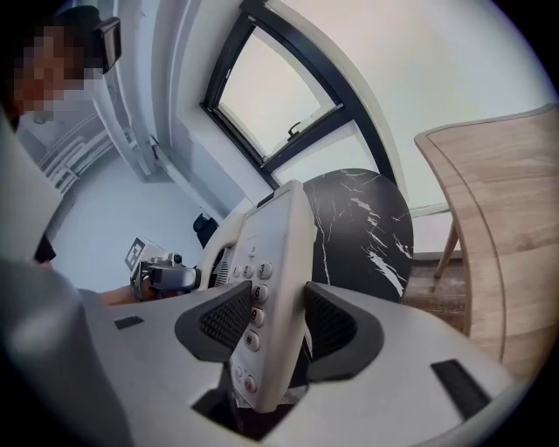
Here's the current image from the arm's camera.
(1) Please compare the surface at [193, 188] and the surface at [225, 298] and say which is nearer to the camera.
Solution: The surface at [225, 298].
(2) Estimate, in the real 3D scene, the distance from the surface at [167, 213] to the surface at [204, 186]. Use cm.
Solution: 70 cm.
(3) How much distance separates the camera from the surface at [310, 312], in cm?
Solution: 9 cm.
